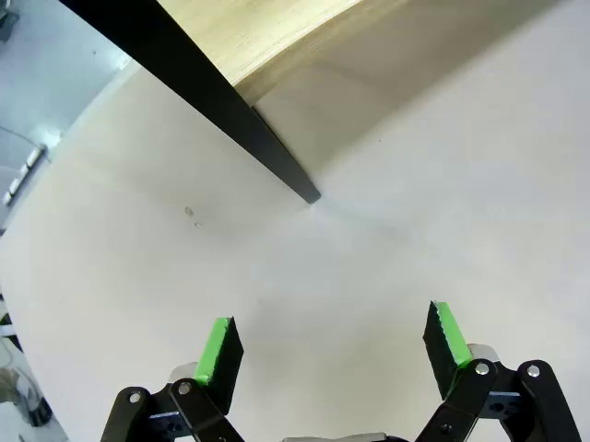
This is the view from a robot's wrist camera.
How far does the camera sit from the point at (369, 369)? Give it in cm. 22.5 centimeters
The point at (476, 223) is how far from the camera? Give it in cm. 21.9 centimeters
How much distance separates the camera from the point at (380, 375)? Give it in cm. 22.3 centimeters
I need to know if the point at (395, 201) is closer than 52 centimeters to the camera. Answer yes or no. yes
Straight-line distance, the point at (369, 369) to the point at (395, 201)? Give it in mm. 124 millimeters
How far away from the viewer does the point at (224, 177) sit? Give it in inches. 10.2 inches
